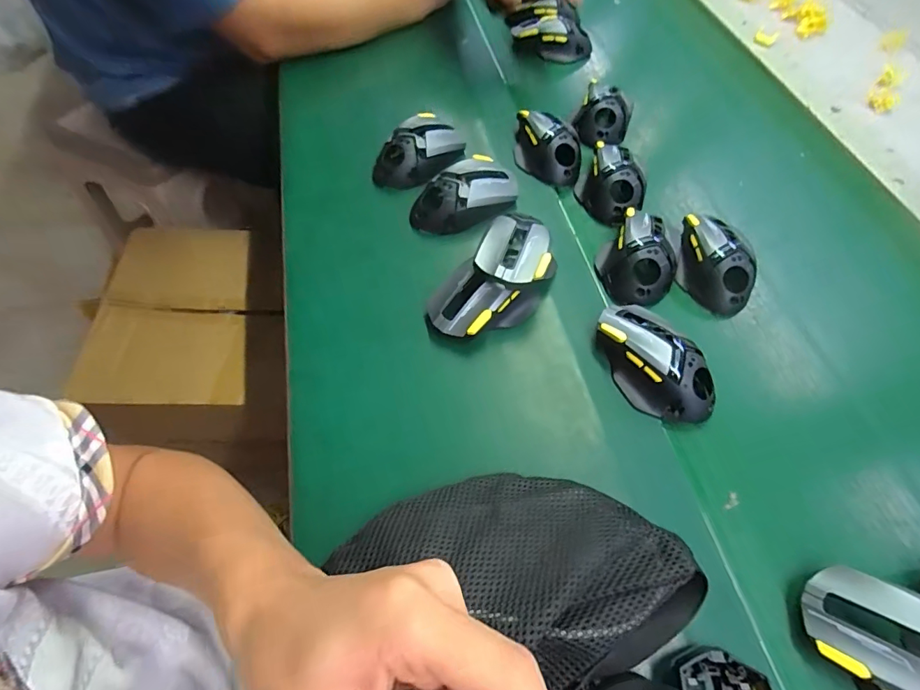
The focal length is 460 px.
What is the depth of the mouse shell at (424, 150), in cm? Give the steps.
Opposite edges: (374, 184), (453, 127)
True size ~ 11.3 cm
Size in the image = sqrt((453 - 374)**2 + (184 - 127)**2) = 97 px
Depth = focal length * true size / size in the image = 460 * 11.3 / 97 = 53.6 cm
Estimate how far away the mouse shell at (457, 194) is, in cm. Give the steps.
Opposite edges: (410, 225), (512, 175)
True size ~ 12.0 cm
Size in the image = sqrt((512 - 410)**2 + (225 - 175)**2) = 114 px
Depth = focal length * true size / size in the image = 460 * 12.0 / 114 = 48.4 cm
